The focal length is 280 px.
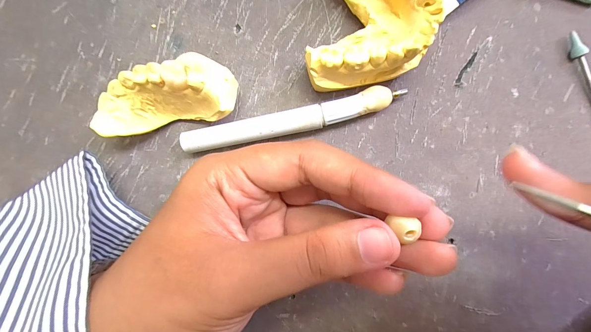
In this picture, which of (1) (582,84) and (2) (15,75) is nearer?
(1) (582,84)

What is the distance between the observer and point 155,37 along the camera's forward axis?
157mm

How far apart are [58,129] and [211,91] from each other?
10.3 cm

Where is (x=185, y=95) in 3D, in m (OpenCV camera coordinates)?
(-0.053, -0.034, 0.137)

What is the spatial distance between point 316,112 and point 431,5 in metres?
0.065

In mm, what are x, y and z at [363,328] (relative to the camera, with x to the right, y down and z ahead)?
(35, 84, 147)

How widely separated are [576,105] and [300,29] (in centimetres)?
14.0

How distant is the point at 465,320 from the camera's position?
14.2 centimetres

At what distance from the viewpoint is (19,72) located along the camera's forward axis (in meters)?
0.163

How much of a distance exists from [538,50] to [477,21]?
0.107 ft

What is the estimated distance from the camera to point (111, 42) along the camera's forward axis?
159 mm

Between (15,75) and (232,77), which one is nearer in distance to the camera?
(232,77)

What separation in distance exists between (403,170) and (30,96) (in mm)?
214

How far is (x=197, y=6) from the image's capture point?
0.508 ft

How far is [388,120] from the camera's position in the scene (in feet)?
0.478

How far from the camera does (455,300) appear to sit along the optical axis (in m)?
0.142

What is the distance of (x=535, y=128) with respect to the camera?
0.138 meters

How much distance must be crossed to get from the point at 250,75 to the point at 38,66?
0.411 ft

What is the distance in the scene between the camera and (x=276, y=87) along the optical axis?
15.1cm

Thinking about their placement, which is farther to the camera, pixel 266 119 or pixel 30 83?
pixel 30 83

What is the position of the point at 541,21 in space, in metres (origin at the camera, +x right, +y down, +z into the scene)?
(0.120, -0.071, 0.138)
